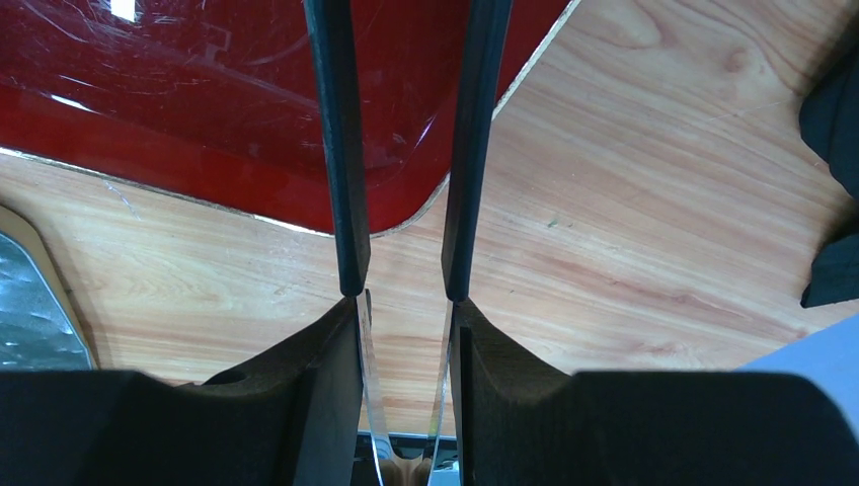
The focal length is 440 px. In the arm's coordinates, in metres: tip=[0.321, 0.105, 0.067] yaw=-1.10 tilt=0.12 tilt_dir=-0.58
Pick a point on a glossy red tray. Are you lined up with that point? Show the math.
Glossy red tray: pixel (159, 88)
Spot straight below the gripper: (400, 206)
Gap right in the image ≈ -0.072 m
Gap up in the image ≈ 0.058 m
Image right, in the arm's axes = (cos(yaw), sin(yaw)) = (cos(-1.10), sin(-1.10)) = (0.454, -0.891)
Image up, in the arm's axes = (-sin(yaw), cos(yaw)) = (0.891, 0.454)
Move = gap right * image right + gap up * image up = -0.072 * (0.454, -0.891) + 0.058 * (0.891, 0.454) = (0.019, 0.090) m
Goal = tip + move = (0.321, 0.105) + (0.019, 0.090) = (0.340, 0.195) m
Distance to move = sqrt(0.019^2 + 0.090^2) = 0.092 m
Lined up (within 0.02 m)? 0.092 >= 0.02, so no
